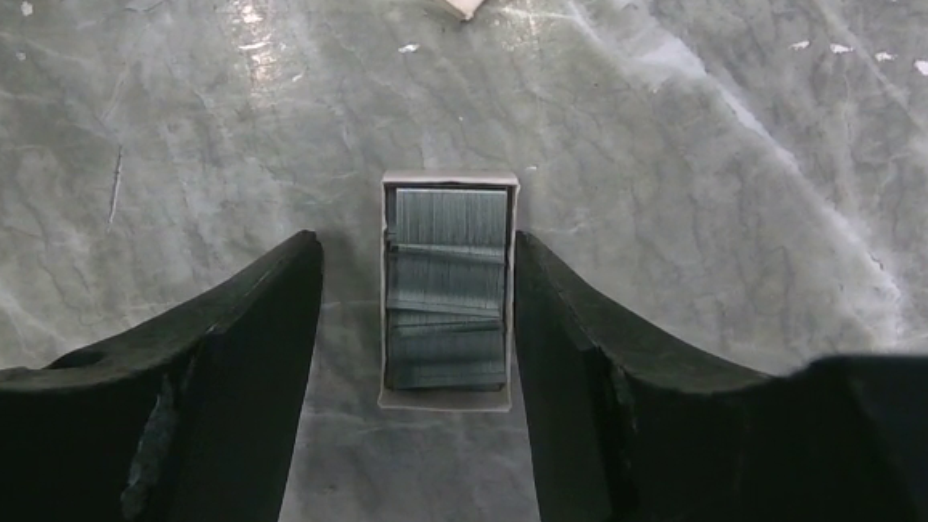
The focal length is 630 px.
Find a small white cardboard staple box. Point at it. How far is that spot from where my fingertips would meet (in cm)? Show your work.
Where the fingertips would meet: at (413, 248), depth ≈ 14.9 cm
Small white cardboard staple box: at (394, 399), depth ≈ 15.7 cm
Ahead = object depth - fingertip depth = 15.7 - 14.9 = 0.8 cm
Right of the fingertips ≈ -0.5 cm
Down from the fingertips ≈ 3.9 cm
Total distance = √(ahead² + right² + down²) = √(0.8² + (-0.5)² + 3.9²) = 4.0 cm
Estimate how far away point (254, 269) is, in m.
0.118
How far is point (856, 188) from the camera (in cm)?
14.9
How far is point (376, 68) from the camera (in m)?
0.147
